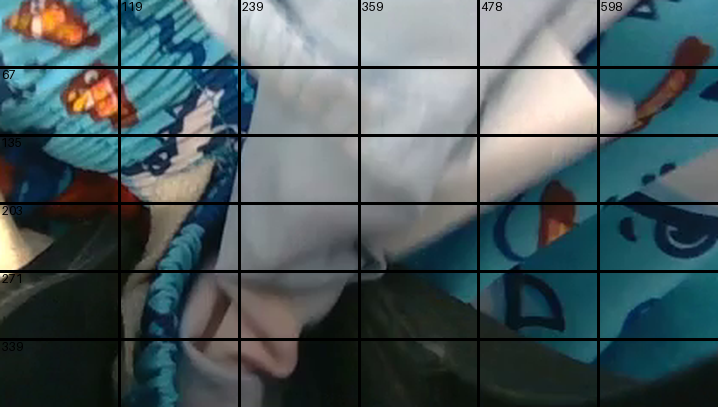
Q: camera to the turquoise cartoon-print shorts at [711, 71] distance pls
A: around 0.124 metres
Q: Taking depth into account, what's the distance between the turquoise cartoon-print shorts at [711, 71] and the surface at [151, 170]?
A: around 0.089 metres
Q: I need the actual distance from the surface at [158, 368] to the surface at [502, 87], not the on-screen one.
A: around 0.061 metres
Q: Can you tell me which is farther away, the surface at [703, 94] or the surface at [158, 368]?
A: the surface at [703, 94]
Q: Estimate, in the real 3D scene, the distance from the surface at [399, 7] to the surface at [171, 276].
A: around 0.049 metres
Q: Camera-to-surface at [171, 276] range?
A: around 0.105 metres
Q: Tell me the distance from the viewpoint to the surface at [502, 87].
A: around 0.095 metres
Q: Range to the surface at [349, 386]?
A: around 0.111 metres
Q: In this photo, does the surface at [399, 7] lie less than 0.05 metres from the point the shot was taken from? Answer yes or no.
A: no
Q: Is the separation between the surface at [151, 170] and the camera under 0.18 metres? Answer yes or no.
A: yes
